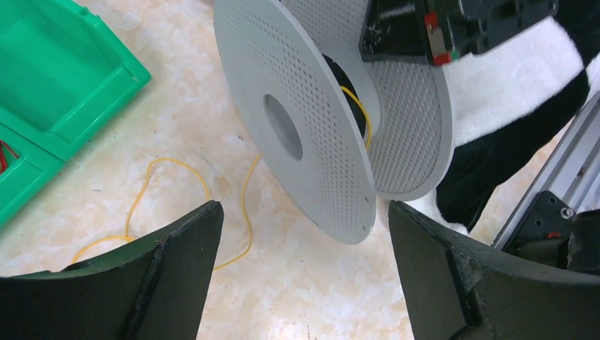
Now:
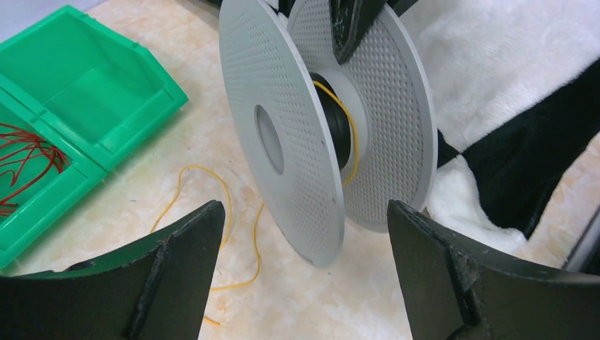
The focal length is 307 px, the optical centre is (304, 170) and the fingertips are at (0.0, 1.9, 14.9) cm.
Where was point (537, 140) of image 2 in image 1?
[492, 160]
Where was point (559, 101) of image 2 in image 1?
[516, 130]
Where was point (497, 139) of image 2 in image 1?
[461, 154]
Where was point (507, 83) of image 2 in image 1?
[477, 108]
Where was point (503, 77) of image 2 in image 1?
[475, 101]
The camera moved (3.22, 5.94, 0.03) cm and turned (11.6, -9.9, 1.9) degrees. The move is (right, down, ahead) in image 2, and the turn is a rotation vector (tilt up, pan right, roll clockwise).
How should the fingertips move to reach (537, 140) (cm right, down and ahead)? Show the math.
Match in image 1: (492, 160)
Lens distortion: small
Without the rotation = (492, 160) rotated by (-11.6, 9.9, -1.9) degrees = (578, 218)
Shift in y = 218 − 140 = 78 px
Pixels from centre = 218 − 170 = 48 px
Depth = (focal length × move down − pixels from centre × move ahead) / shift = (307 × 5.94 − 48 × 0.03) / 78 = (1823.58 − 1.44) / 78 = 1822.14 / 78 = 23.4 cm
Right of the camera ≈ 18.0 cm
Down from the camera ≈ -2.3 cm
Offset = (right, down, depth) − fingertips = (18.0, -2.3, 23.4) − (0.0, 1.9, 14.9) = (18.0, -4.2, 8.5) cm
Between the fingers? no
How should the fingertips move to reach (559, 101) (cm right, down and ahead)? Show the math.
Match in image 1: (516, 130)
Lens distortion: small
Without the rotation = (516, 130) rotated by (-11.6, 9.9, -1.9) degrees = (603, 182)
Shift in y = 182 − 101 = 81 px
Pixels from centre = 182 − 170 = 12 px
Depth = (focal length × move down − pixels from centre × move ahead) / shift = (307 × 5.94 − 12 × 0.03) / 81 = (1823.58 − 0.36) / 81 = 1823.22 / 81 = 22.5 cm
Right of the camera ≈ 18.9 cm
Down from the camera ≈ -5.1 cm
Offset = (right, down, depth) − fingertips = (18.9, -5.1, 22.5) − (0.0, 1.9, 14.9) = (18.9, -7.0, 7.6) cm
Between the fingers? no
